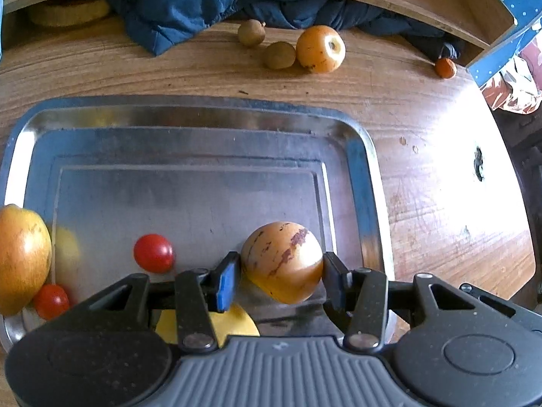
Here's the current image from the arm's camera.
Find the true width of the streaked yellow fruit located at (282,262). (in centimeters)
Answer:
4.4 cm
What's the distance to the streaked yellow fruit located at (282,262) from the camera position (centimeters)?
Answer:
13.3 cm
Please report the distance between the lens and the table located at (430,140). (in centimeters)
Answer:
28.2 cm
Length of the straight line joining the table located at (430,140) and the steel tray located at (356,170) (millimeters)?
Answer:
123 mm
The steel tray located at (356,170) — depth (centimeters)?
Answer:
23.2 cm
